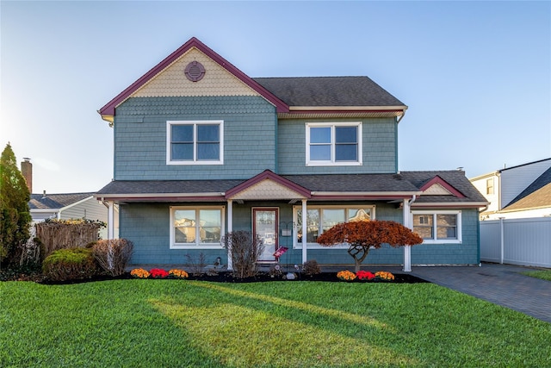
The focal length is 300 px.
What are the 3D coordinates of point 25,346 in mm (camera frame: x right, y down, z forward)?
(-3781, 2447, 4594)

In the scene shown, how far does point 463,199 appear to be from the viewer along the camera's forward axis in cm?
1223

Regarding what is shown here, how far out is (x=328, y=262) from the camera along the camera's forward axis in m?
12.0

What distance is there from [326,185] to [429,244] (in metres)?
5.15

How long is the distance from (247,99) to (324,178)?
432cm

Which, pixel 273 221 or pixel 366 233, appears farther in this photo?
pixel 273 221

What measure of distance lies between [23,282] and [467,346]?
399 inches

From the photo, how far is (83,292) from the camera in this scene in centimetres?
727

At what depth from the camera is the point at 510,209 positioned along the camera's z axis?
54.3 feet

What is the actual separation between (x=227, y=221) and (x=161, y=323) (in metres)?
6.31

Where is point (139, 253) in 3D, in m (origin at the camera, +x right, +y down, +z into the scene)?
(-5.35, 2.73, 11.91)

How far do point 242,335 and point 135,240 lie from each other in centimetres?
866

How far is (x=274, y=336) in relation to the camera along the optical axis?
16.1ft

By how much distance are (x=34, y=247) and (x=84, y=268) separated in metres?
3.17

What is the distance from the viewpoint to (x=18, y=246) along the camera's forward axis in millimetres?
9977

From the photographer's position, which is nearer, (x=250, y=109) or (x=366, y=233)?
(x=366, y=233)

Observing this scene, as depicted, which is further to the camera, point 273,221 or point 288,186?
point 273,221

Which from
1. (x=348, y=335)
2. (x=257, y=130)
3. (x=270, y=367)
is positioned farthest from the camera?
(x=257, y=130)

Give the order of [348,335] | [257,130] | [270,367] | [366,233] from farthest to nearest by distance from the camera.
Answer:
1. [257,130]
2. [366,233]
3. [348,335]
4. [270,367]

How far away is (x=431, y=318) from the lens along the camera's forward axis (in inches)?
226

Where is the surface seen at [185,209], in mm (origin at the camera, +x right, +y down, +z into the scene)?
(-3627, 1041, 12250)

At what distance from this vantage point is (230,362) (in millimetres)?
4133

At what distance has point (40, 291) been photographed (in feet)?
23.6
